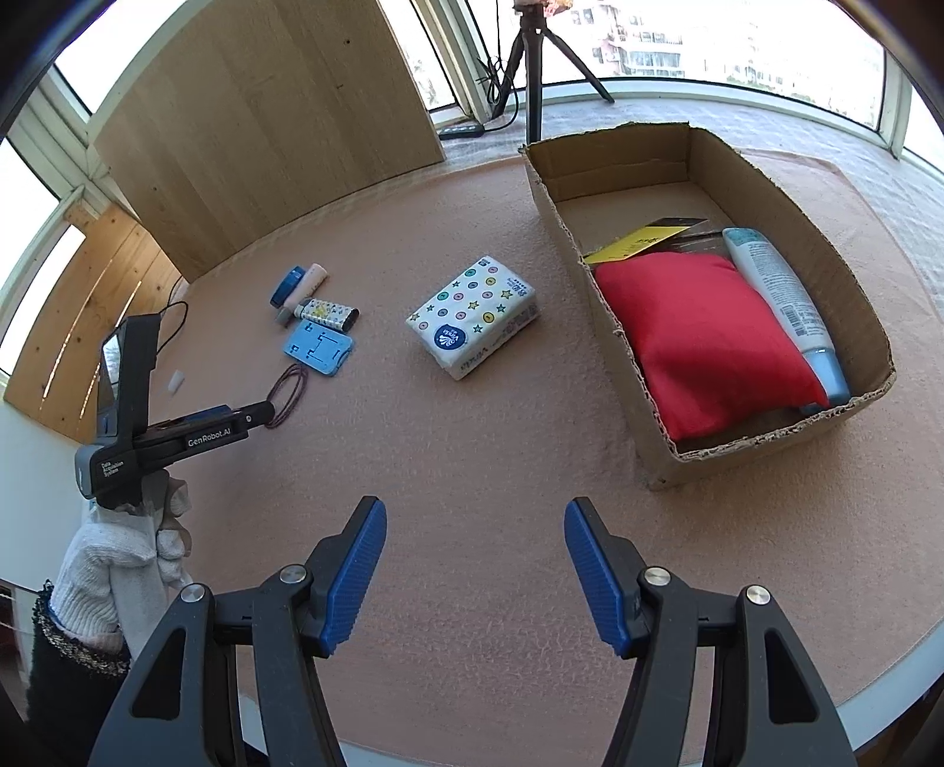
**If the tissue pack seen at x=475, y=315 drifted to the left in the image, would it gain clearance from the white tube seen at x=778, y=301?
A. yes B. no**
A

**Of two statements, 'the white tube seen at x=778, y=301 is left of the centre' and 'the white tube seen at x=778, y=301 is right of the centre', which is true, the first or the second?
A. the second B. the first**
A

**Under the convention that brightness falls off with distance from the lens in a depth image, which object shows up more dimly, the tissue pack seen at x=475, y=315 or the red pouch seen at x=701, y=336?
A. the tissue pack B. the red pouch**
A

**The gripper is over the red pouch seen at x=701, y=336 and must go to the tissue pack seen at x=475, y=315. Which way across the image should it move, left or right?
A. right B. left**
B

